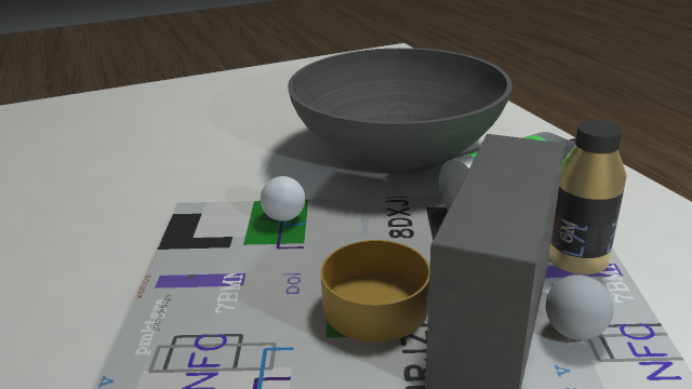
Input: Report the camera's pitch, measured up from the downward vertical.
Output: 61°.
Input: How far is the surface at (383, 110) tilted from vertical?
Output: 47°.
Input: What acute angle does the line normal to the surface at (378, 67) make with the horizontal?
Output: 23°.
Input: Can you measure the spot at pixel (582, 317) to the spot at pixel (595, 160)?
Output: 0.12 m.
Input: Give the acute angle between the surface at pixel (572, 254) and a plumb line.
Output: 1°.
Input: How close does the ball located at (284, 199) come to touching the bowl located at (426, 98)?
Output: 0.06 m.
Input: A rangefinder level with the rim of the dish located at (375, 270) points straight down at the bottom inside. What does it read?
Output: 0.03 m.
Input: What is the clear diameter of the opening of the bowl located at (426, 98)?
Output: 0.22 m.
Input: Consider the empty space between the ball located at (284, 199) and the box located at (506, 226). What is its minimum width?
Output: 0.16 m.
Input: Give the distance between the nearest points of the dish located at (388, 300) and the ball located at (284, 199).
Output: 0.09 m.
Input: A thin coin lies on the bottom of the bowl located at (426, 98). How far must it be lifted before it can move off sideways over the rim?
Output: 0.07 m.
